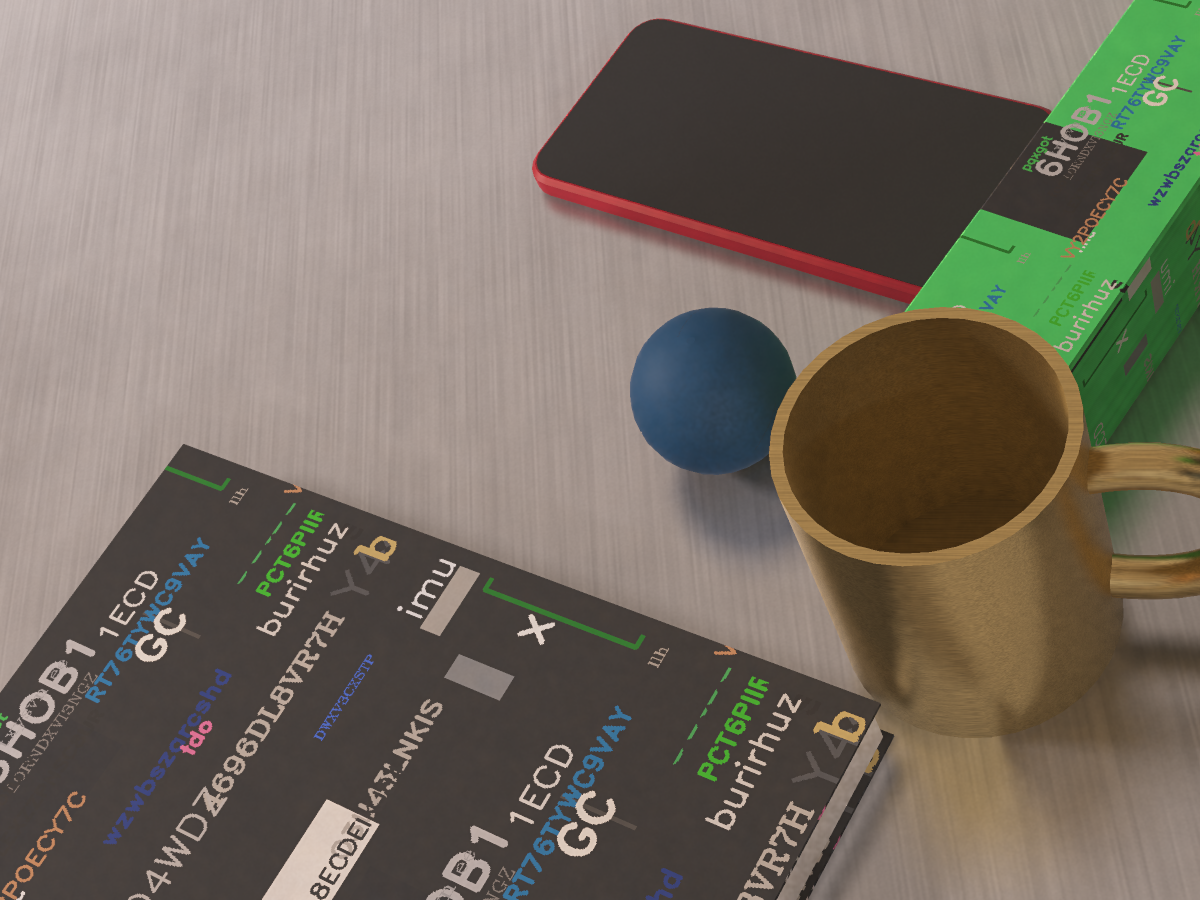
[INFO] the phone at (x=785, y=154) distance to camera: 0.585 m
[INFO] the ball at (x=710, y=390) depth (from camera): 0.505 m
[INFO] depth at the spot at pixel (x=687, y=268): 0.583 m
